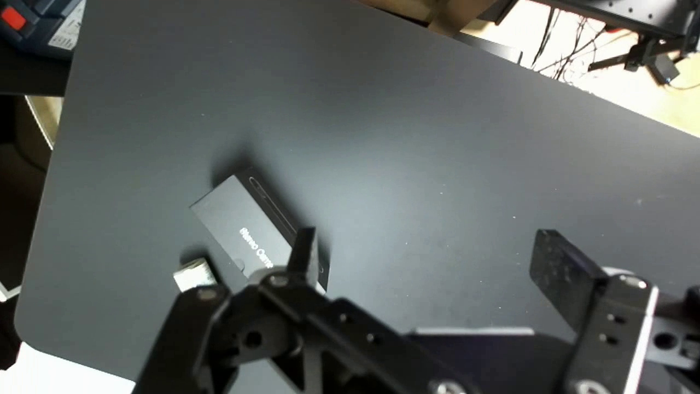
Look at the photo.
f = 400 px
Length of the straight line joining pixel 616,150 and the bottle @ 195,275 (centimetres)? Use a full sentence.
Taking depth into account, pixel 616,150 and the bottle @ 195,275 are 65.9 centimetres apart.
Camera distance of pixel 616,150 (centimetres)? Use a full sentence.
In this image, the depth of pixel 616,150 is roughly 61.0 centimetres.
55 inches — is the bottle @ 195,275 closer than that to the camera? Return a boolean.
true
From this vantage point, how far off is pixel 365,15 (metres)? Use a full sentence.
The range from the camera to pixel 365,15 is 0.571 metres.
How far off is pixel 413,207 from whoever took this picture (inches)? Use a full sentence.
Pixel 413,207 is at a depth of 24.7 inches.
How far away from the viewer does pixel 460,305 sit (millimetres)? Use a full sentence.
The camera sees pixel 460,305 at a depth of 662 millimetres.
